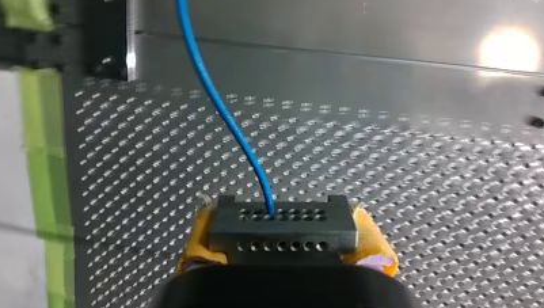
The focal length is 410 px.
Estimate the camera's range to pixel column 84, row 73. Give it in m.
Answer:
0.448 meters.
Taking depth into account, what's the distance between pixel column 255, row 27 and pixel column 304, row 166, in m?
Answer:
0.152 meters.
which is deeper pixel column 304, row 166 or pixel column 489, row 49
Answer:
Pixel column 304, row 166.
